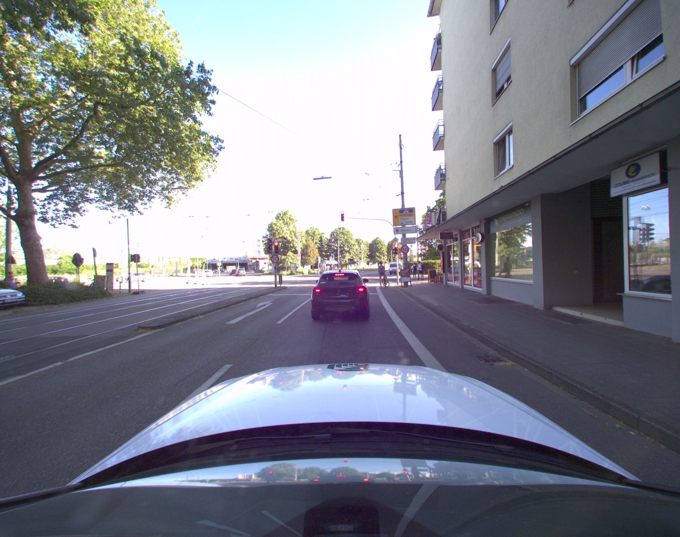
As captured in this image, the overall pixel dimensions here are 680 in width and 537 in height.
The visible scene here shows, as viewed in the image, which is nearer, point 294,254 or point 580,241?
point 580,241

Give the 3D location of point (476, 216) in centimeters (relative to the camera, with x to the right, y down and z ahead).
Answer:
(528, -200, 1023)

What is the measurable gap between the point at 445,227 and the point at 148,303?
15.0m

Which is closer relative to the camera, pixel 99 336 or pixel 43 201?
pixel 99 336

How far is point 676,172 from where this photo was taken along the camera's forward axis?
3910 millimetres

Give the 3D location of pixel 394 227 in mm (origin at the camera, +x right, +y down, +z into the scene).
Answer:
(3425, -2683, 17595)

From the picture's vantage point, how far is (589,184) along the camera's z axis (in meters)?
7.14

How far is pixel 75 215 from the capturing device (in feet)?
59.3

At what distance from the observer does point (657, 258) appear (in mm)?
4387

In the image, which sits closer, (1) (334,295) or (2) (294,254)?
(1) (334,295)

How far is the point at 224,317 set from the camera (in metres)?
8.01

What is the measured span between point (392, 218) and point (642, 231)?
43.7 ft

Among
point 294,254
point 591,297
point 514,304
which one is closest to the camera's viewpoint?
point 591,297

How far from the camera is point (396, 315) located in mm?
7787

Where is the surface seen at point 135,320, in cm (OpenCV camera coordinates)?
(-627, 159, 762)

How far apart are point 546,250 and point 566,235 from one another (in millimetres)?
668

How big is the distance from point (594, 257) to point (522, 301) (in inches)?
85.3

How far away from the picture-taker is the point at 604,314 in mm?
5643

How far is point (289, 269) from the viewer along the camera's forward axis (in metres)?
62.4

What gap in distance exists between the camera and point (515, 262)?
9.77 metres

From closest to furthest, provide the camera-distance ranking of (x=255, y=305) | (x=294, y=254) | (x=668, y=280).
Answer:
(x=668, y=280)
(x=255, y=305)
(x=294, y=254)

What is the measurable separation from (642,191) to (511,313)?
3467mm

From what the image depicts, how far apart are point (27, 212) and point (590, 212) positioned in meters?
25.4
